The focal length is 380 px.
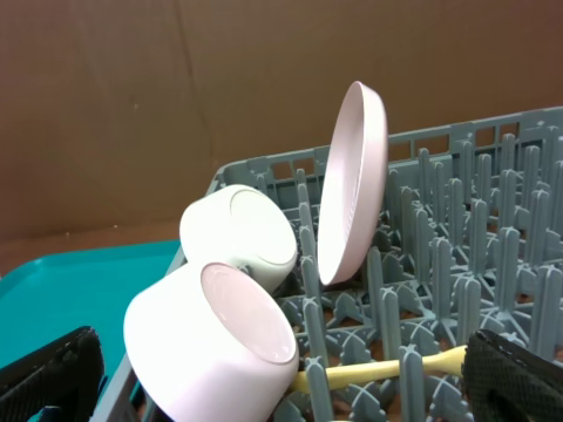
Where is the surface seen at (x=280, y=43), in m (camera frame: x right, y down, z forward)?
(-0.001, -0.233, 0.528)

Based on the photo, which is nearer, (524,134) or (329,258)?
(329,258)

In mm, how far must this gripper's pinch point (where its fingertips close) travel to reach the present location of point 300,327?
265

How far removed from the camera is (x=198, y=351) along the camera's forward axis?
20.0 cm

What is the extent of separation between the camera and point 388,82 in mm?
541

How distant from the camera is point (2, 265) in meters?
0.627

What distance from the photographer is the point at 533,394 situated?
2.76 inches

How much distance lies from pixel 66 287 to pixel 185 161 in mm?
253

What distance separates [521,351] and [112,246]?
2.041 feet

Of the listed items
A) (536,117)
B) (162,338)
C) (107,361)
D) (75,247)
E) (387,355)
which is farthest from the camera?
(75,247)

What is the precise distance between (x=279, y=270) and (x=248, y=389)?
5.49 inches

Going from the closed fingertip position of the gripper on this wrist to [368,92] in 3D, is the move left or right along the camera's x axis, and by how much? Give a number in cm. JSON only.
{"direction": "right", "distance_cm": 7.0}

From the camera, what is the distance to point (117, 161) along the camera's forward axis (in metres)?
0.629

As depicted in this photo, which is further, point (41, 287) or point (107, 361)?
point (41, 287)

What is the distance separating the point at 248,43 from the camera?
1.741ft

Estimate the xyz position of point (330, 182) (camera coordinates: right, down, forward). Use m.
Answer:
(0.055, -0.032, 0.430)

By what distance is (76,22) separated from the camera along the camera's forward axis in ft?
1.753

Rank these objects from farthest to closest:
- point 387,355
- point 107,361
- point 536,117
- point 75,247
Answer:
1. point 75,247
2. point 536,117
3. point 107,361
4. point 387,355

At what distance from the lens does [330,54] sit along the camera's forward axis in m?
0.529

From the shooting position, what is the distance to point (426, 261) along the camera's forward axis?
0.369 meters

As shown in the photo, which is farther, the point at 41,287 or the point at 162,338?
the point at 41,287

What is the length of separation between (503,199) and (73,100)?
0.616 m

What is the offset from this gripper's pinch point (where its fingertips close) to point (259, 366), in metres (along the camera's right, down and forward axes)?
(-0.012, 0.051, 0.113)

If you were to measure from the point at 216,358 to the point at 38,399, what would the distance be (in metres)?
0.135

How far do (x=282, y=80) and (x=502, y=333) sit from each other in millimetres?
421

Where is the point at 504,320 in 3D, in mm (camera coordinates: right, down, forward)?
(182, 89, 308)

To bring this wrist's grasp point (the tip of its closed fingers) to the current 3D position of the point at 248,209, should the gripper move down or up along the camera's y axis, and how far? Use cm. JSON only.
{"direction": "up", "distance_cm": 3.6}
